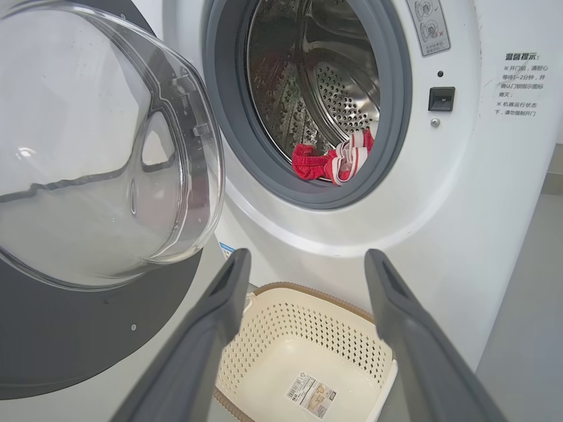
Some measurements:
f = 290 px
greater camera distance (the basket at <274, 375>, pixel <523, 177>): The basket at <274, 375>.
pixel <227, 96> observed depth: 18.2 inches.
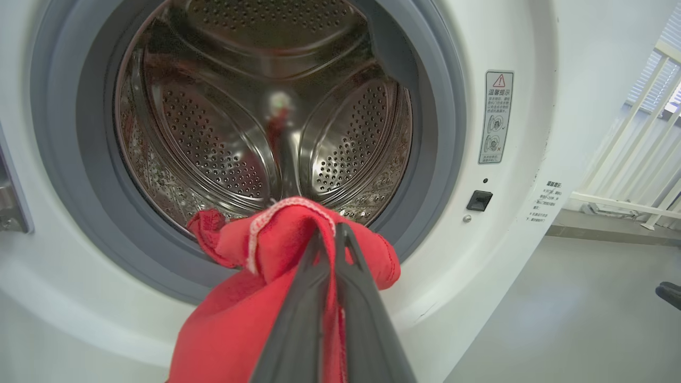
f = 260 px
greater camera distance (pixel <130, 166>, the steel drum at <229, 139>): The steel drum at <229, 139>.
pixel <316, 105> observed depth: 19.2 inches.
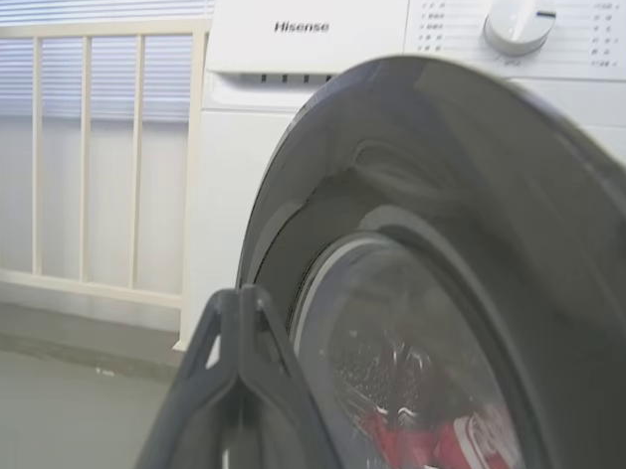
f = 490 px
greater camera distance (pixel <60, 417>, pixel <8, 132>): Pixel <8, 132>.
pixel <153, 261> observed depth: 51.2 inches.
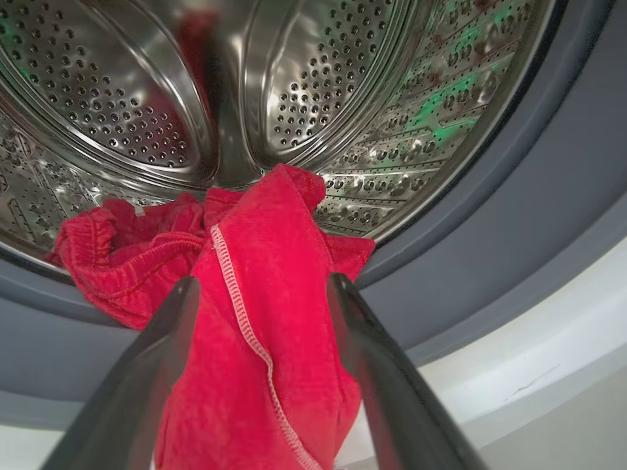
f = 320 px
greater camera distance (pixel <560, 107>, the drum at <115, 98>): The drum at <115, 98>.
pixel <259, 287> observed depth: 6.0 inches.
